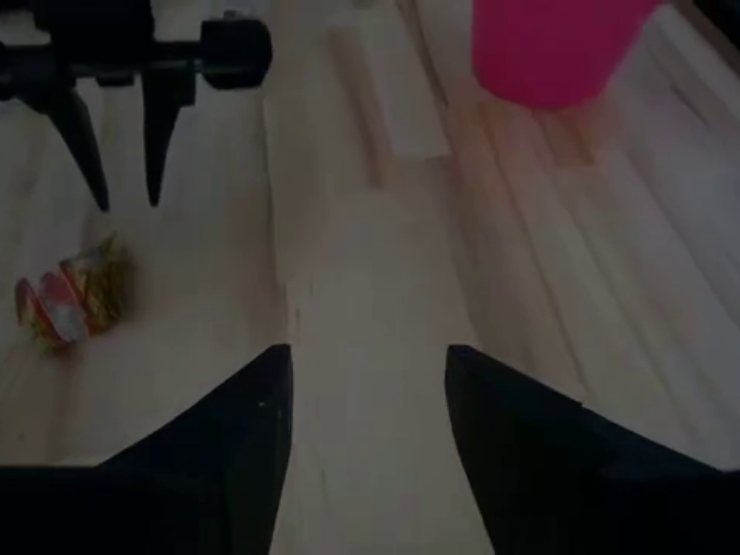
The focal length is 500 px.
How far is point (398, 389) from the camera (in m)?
0.276
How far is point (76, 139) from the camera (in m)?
0.288
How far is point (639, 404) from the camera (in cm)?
26.1
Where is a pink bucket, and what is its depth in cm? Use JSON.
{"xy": [549, 43], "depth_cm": 33.6}
